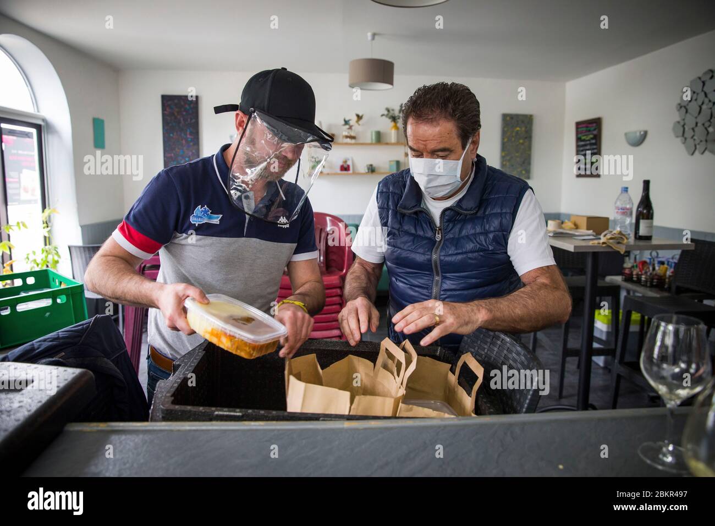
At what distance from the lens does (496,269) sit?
152cm

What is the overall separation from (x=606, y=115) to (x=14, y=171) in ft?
22.4

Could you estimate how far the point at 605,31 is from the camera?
4.44 metres

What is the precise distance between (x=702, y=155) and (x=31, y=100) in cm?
688

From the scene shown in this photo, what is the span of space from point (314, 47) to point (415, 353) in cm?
495

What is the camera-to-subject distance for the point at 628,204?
307cm

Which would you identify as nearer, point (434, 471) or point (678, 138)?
point (434, 471)

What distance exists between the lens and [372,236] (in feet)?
5.64

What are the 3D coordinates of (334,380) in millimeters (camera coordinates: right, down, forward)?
(-53, 271, 1044)

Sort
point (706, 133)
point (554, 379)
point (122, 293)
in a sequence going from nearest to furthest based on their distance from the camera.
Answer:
point (122, 293), point (554, 379), point (706, 133)

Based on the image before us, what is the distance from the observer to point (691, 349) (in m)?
0.77

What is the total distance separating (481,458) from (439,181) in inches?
41.5

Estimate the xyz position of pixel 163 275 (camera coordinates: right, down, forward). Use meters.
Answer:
(-0.63, 0.04, 1.47)

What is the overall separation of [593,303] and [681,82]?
3.46m

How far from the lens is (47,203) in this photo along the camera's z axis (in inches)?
197

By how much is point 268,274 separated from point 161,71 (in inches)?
234

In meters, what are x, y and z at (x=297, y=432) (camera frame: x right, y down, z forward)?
(-0.09, 0.26, 0.69)

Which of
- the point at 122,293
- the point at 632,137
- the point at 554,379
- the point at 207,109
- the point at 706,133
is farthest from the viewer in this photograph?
the point at 207,109

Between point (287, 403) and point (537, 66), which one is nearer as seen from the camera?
point (287, 403)

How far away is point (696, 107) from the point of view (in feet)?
14.5

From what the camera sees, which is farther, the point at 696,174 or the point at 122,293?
the point at 696,174

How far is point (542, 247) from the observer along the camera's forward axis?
1.44m

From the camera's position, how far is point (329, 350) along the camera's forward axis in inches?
43.9
